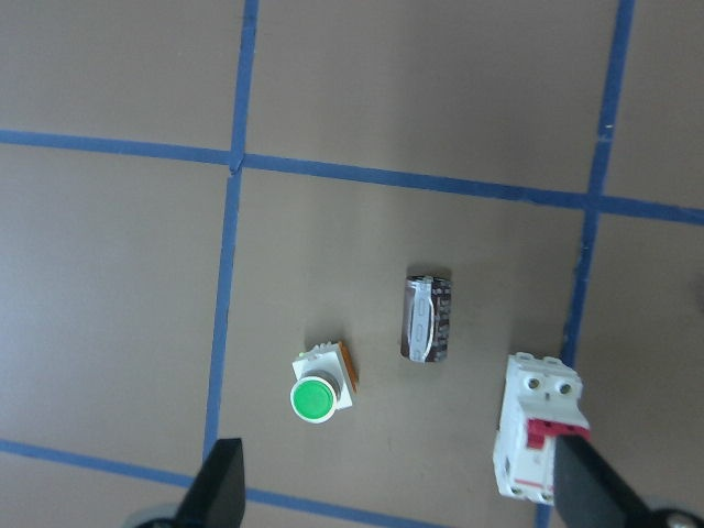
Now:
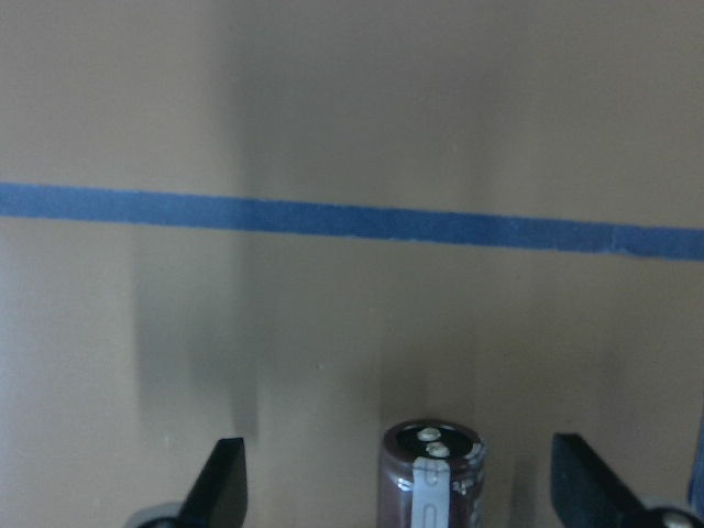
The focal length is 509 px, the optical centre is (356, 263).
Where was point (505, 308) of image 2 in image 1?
[470, 225]
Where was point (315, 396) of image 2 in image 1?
[376, 260]
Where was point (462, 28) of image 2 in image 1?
[456, 93]
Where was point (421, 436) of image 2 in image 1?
[423, 277]
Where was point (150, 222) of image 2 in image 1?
[310, 174]
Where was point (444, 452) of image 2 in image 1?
[431, 280]
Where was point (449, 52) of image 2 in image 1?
[449, 104]
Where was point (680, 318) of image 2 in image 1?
[558, 236]
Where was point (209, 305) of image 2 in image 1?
[332, 213]
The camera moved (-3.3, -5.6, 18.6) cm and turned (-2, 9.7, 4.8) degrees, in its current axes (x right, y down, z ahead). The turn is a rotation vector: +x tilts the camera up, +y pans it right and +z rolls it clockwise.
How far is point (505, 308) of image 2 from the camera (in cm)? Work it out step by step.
In image 1: (470, 225)
Lens distortion: small
Without the rotation = (470, 225) rotated by (2, -9.7, -4.8) degrees = (378, 202)
Shift in x = 378 - 505 = -127 px
Pixels from centre = 378 - 356 = 22 px
Depth = (focal length * move right - pixels from centre * move ahead) / shift = (509 * (-3.3) - 22 * 18.6) / (-127) = (-1679.7 - 409.2) / (-127) = -2088.9 / (-127) = 16.4 cm
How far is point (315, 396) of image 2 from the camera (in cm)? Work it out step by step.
In image 1: (376, 260)
Lens distortion: small
Without the rotation = (376, 260) rotated by (2, -9.7, -4.8) degrees = (288, 244)
Shift in y = 244 - 396 = -152 px
Pixels from centre = 244 - 263 = -19 px
Depth = (focal length * move down - pixels from centre * move ahead) / shift = (509 * (-5.6) - (-19) * 18.6) / (-152) = (-2850.4 - (-353.4)) / (-152) = -2497 / (-152) = 16.4 cm
